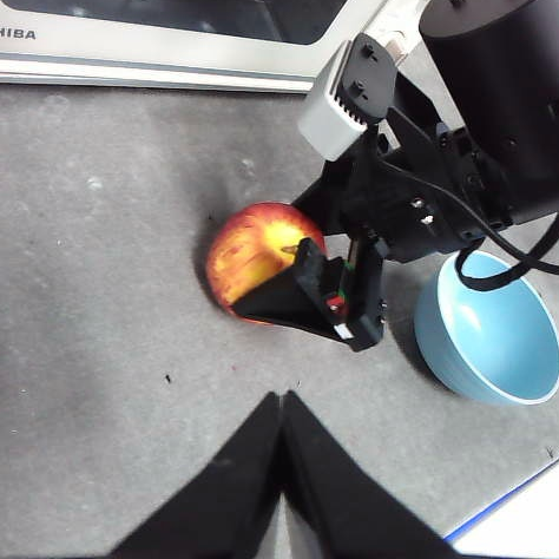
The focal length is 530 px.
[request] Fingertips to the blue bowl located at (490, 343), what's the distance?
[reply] Around 14 in, I'd say.
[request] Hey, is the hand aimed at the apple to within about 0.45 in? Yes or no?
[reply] no
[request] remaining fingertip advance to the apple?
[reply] 7 in.
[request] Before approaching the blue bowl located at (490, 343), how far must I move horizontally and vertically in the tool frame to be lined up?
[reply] Move the gripper 7 in right and 5 in down.
